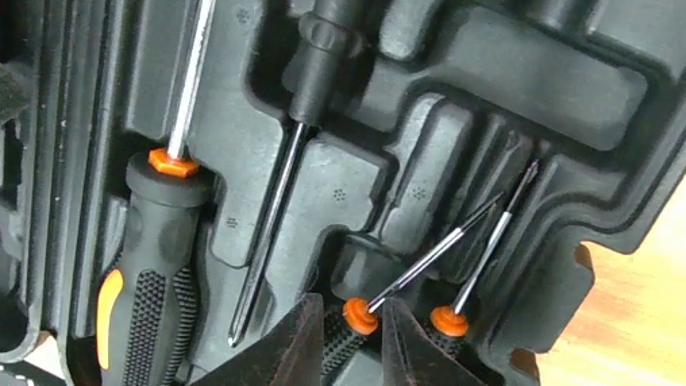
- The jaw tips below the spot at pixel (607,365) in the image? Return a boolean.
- False
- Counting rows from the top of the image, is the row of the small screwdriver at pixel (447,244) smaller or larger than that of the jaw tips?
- Smaller
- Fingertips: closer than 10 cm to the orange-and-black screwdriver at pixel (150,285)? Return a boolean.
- True
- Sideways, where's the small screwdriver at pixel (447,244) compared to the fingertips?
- Right 25 mm
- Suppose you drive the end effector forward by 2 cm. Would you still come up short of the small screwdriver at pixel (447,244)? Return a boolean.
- False
